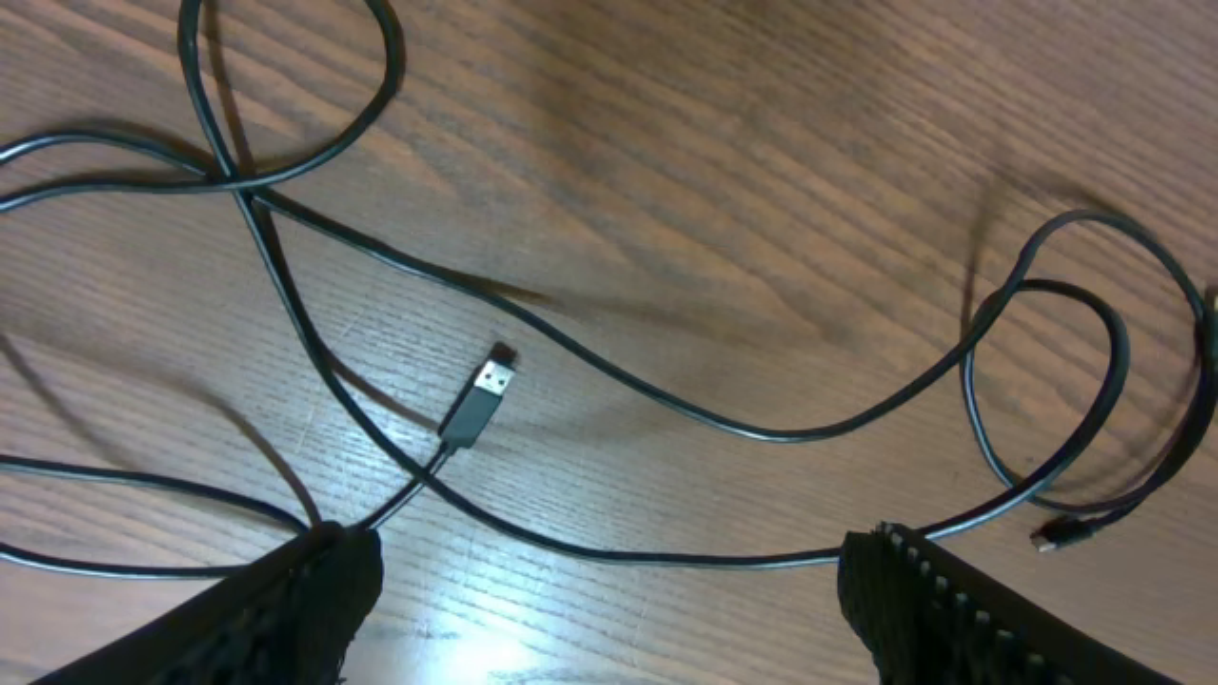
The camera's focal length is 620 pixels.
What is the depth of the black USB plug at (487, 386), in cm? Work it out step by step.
Physical size ~ 4.6 cm
Edges: (449, 448), (509, 351)
Size in pixels = sqrt((509 - 449)**2 + (448 - 351)**2) = 114 px
Distance = focal length * physical size / size in pixels = 620 * 4.6 / 114 = 25.0 cm
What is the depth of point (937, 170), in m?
0.257
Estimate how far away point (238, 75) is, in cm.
21.7
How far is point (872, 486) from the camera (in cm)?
28.6
